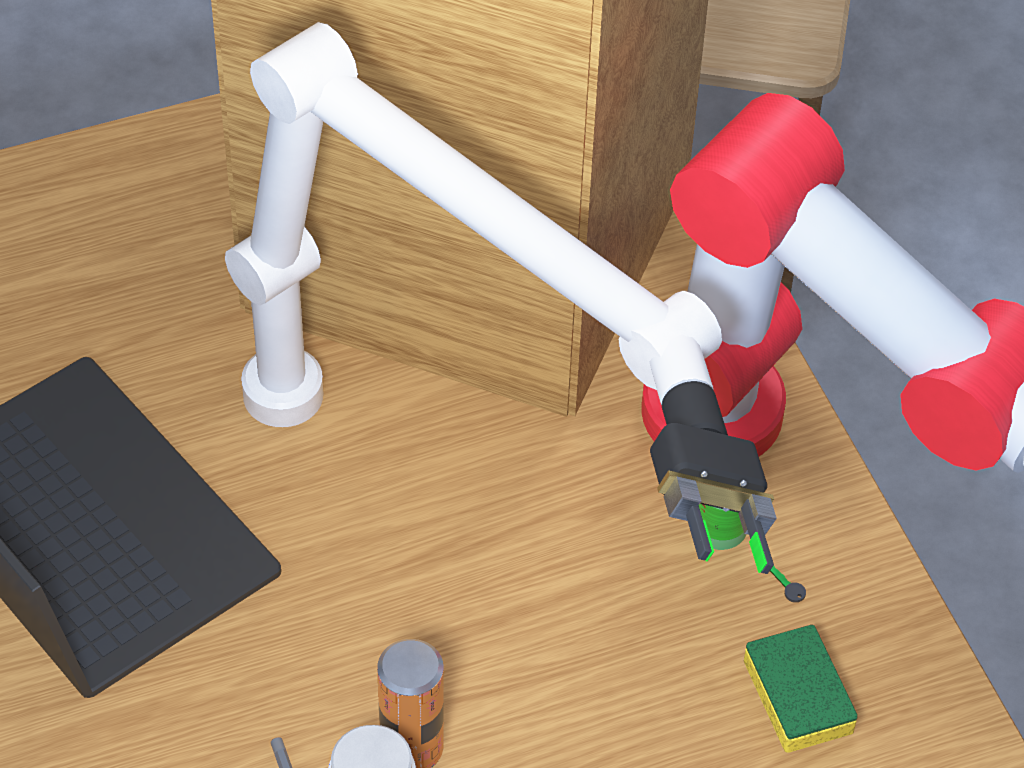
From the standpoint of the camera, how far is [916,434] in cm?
224.5

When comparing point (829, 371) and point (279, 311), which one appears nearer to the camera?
point (279, 311)

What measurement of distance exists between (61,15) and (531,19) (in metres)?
1.911

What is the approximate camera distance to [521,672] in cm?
226.4

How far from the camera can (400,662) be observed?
2.111m

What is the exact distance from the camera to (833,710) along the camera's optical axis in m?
2.214

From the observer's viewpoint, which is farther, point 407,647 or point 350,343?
point 350,343

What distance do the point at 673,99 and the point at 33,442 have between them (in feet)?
2.167

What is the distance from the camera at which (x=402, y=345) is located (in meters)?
2.447

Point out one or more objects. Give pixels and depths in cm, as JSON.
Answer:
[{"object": "sponge", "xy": [800, 688], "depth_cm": 222.7}, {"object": "key", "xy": [790, 587], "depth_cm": 231.9}]

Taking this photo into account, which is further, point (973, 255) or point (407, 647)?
point (973, 255)

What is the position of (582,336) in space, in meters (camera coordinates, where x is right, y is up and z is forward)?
(0.063, 0.042, 2.351)

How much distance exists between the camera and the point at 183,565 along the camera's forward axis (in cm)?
231.0

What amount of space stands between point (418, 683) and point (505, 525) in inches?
11.42

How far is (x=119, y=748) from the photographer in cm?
221.1

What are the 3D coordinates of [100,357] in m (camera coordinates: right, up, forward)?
(-0.385, 0.025, 2.466)

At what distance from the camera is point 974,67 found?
12.485 ft

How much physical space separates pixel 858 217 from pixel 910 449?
1.254m
